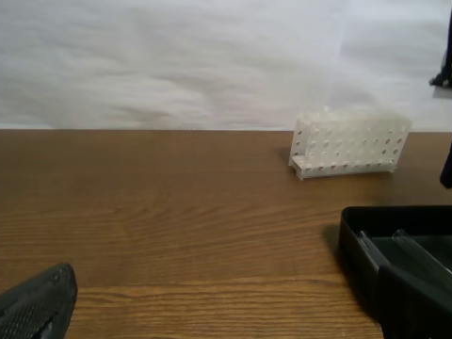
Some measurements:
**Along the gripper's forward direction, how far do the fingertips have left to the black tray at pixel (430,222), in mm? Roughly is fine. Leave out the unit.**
233

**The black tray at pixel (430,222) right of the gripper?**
yes

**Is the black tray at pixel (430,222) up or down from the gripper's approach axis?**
down

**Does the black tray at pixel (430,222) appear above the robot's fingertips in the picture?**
yes

